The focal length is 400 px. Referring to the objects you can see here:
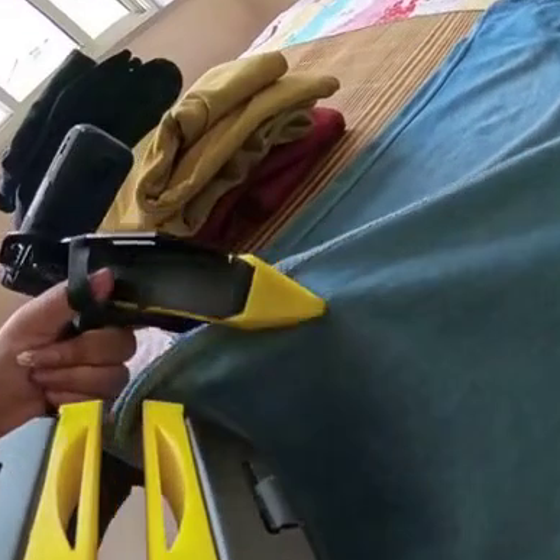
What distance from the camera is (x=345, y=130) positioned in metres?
0.55

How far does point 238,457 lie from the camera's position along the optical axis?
0.09 m

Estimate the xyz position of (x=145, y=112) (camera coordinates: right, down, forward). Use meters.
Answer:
(-0.187, -0.275, 0.618)

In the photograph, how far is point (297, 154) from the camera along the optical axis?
48.5 centimetres

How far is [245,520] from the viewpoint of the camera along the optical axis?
0.07 meters

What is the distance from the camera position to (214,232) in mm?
515

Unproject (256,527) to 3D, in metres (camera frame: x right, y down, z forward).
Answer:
(-0.002, 0.048, 0.072)

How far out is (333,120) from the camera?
525 mm

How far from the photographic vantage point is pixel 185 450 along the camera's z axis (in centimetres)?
9.0

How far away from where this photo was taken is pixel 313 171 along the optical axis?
51.4 centimetres

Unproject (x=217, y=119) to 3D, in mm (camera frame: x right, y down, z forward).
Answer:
(-54, -172, 434)

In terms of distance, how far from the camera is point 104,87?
22.88 inches
